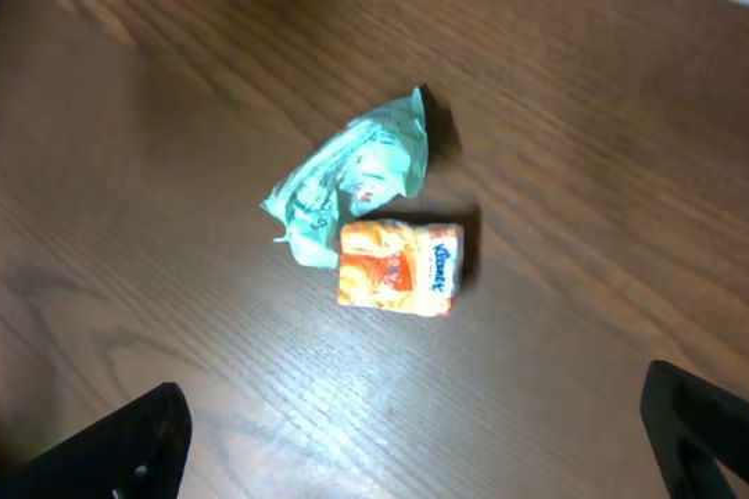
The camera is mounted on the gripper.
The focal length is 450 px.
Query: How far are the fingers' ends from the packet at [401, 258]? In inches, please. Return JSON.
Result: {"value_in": 6.8}
